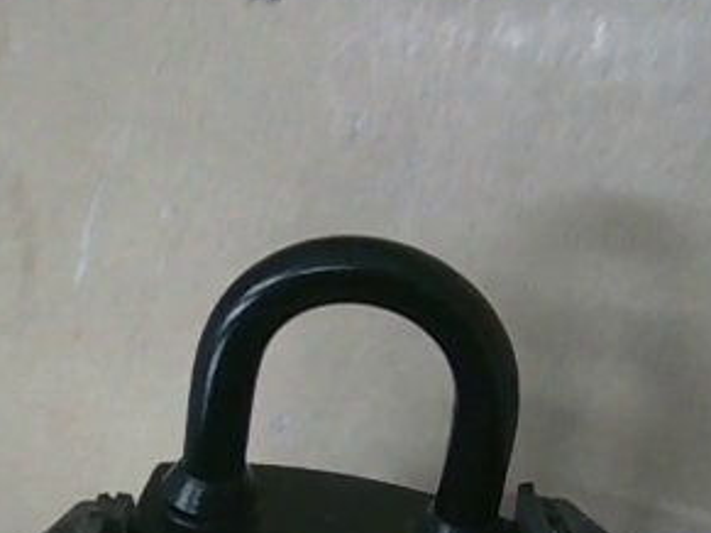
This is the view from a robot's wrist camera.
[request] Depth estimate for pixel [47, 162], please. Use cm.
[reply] 22.0 centimetres
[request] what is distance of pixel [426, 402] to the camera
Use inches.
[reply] 7.1 inches
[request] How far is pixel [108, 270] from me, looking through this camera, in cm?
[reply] 21.6 centimetres
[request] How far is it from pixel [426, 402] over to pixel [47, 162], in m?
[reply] 0.097 metres
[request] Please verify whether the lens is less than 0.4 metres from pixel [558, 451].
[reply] yes
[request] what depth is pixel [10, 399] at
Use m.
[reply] 0.242 metres
